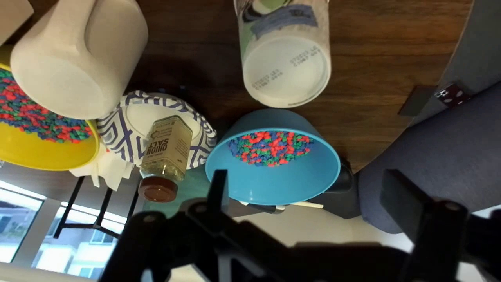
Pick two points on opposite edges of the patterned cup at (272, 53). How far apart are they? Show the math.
Actual span: about 5.9 cm
Opposite edges: (241, 55), (330, 50)
Span in the image = sqrt((330 - 241)^2 + (55 - 50)^2) = 89 px
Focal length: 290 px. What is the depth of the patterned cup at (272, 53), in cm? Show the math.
Depth = focal length * actual span / span in the image = 290 * 5.9 / 89 = 19.2 cm
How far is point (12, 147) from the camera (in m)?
0.370
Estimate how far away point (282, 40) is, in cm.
17.9
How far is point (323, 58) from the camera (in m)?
0.187
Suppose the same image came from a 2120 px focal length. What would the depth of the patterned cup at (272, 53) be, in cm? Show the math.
Depth = focal length * actual span / span in the image = 2120 * 5.9 / 89 = 140.5 cm
